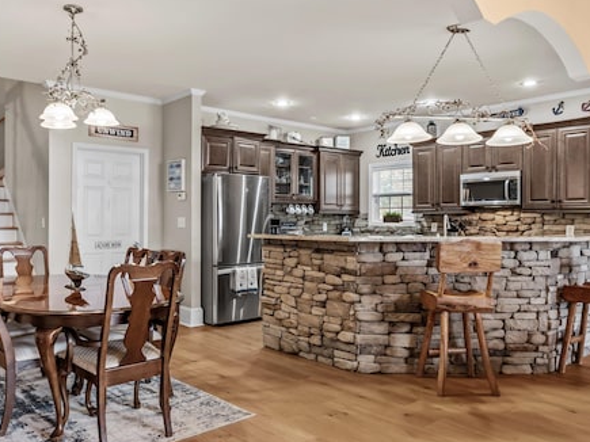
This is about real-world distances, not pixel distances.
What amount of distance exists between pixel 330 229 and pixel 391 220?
110 cm

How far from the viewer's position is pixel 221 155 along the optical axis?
612cm

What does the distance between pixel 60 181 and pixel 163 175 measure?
119cm

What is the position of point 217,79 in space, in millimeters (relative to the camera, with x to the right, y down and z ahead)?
(-797, -1450, 5256)

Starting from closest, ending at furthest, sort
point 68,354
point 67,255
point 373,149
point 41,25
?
point 68,354 → point 41,25 → point 67,255 → point 373,149

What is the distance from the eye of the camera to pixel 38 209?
222 inches

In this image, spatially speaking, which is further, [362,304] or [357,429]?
[362,304]

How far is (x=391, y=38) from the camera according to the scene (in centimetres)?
418

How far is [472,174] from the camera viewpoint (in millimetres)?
6474

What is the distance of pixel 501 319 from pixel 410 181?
3.83 metres

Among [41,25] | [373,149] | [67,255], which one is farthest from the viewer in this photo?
[373,149]

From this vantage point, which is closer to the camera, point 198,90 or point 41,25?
point 41,25

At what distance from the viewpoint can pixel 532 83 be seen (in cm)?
561

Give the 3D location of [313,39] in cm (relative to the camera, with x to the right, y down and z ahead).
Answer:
(15, -146, 419)

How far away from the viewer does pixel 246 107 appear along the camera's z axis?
6583mm

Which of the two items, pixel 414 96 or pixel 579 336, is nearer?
pixel 579 336

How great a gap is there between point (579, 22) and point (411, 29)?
3.88 ft

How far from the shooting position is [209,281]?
5704 mm

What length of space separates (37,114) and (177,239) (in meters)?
2.10

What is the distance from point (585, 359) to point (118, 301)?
12.7 feet

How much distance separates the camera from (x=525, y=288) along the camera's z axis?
4066mm

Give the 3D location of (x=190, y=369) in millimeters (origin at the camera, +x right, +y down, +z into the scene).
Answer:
(-831, 1181, 3990)

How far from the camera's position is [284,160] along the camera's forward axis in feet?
23.1
